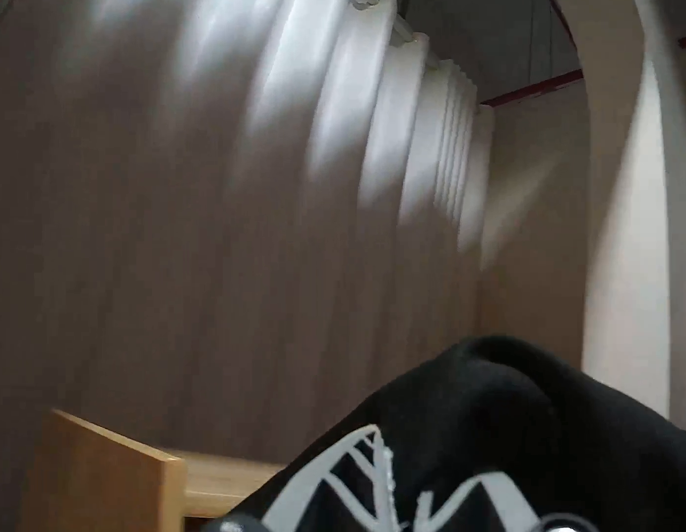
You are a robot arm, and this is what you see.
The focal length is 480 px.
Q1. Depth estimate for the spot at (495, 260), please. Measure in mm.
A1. The range from the camera to the spot at (495, 260) is 2219 millimetres.

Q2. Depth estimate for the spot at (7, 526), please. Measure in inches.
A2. Seen from the camera, the spot at (7, 526) lies at a depth of 33.1 inches.

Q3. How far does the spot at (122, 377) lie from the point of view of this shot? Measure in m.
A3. The distance from the camera to the spot at (122, 377) is 1.077 metres.

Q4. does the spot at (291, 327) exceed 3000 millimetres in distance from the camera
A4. No.

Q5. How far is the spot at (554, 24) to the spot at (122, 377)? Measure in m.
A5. The 3D distance between the spot at (554, 24) and the spot at (122, 377) comes to 2.724 metres.

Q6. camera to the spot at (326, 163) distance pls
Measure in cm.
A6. Seen from the camera, the spot at (326, 163) lies at a depth of 164.3 centimetres.

